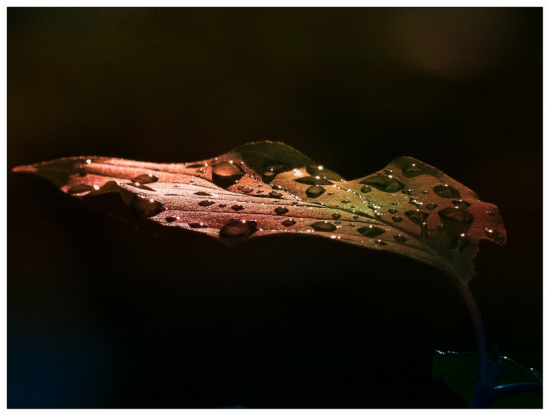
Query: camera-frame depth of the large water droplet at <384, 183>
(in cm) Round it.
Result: The large water droplet at <384, 183> sits about 7 cm away.
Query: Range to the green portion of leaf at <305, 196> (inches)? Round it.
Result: That's 3 in.
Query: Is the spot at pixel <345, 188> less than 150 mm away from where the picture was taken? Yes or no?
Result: yes
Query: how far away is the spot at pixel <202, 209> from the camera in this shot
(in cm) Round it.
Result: The depth is 6 cm.
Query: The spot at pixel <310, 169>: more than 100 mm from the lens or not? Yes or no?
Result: no
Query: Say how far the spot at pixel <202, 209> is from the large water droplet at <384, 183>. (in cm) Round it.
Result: About 3 cm.
